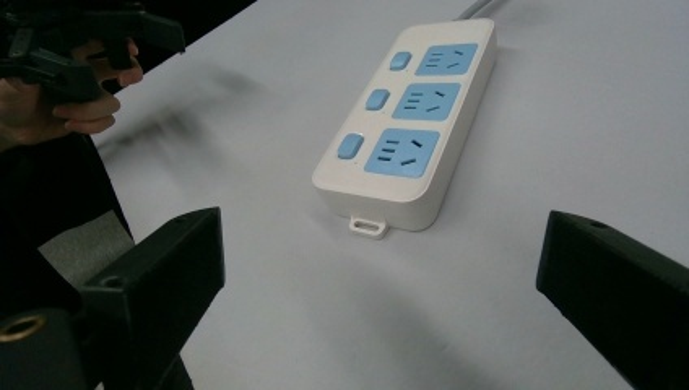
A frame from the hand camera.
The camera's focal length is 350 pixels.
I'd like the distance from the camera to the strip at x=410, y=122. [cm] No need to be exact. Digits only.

20

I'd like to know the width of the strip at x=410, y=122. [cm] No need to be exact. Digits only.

7

